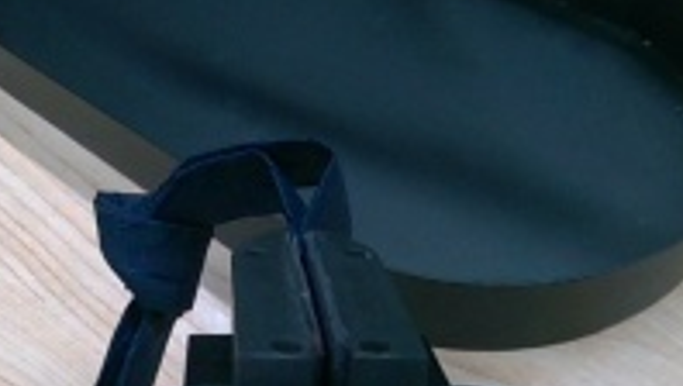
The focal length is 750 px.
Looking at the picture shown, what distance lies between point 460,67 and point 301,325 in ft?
0.626

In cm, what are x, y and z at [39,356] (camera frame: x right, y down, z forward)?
(-8.1, 4.4, 19.0)

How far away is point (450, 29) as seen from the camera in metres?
0.276

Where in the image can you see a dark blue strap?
(153, 242)

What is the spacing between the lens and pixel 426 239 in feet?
0.702

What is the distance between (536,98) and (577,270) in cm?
6.7

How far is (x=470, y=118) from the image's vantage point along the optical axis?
9.70 inches

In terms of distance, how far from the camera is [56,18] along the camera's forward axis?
11.37 inches

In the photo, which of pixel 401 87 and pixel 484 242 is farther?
pixel 401 87

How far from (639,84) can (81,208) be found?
179 mm

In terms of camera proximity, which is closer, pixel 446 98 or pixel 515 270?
pixel 515 270

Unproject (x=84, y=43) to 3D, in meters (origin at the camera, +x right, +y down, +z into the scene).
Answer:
(-0.097, -0.056, 0.278)

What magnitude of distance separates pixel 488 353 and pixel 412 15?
137mm

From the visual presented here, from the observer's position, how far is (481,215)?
0.220 meters

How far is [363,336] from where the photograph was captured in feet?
0.267

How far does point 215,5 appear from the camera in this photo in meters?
0.290

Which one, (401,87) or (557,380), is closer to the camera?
(557,380)

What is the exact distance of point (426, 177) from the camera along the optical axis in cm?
23.0
